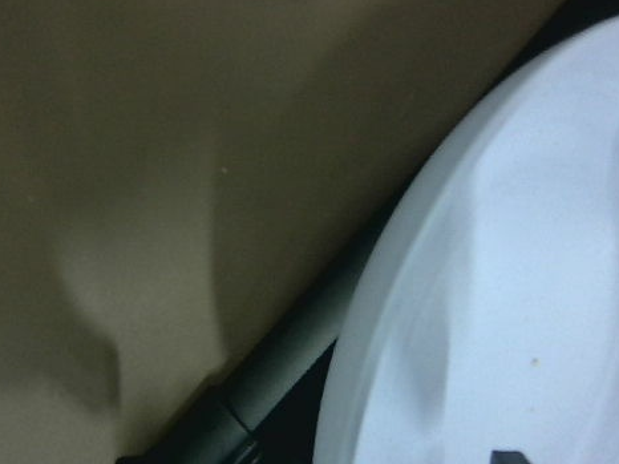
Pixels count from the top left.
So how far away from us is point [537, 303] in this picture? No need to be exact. Depth: 19 cm.
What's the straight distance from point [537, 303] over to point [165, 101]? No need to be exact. 13 cm
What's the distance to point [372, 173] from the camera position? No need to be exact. Point [372, 173] sits about 18 cm away.
